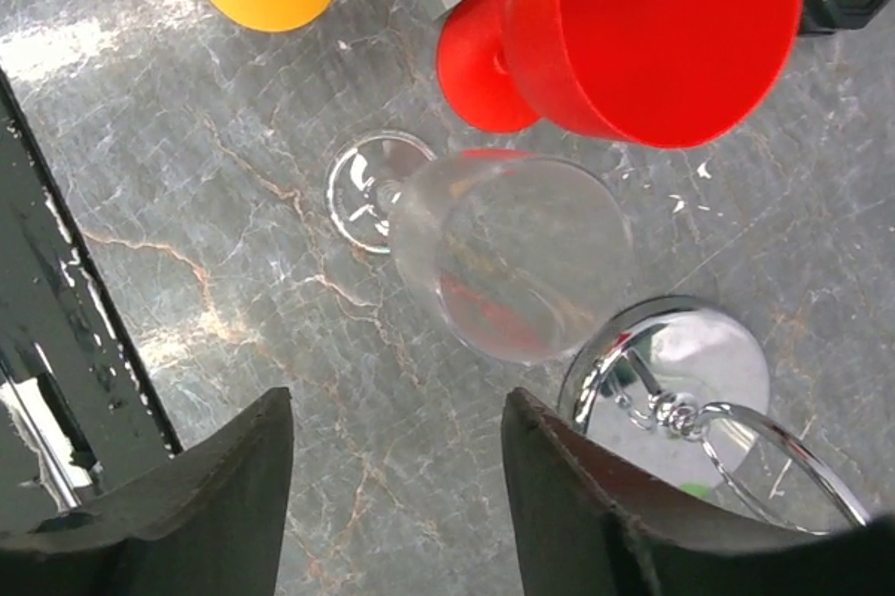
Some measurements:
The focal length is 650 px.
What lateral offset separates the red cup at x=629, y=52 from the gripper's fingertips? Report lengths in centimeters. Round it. 9 centimeters to the right
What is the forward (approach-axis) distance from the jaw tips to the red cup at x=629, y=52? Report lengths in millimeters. 160 millimeters
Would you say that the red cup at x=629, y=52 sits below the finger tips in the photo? no
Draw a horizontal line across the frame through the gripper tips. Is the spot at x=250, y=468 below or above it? below
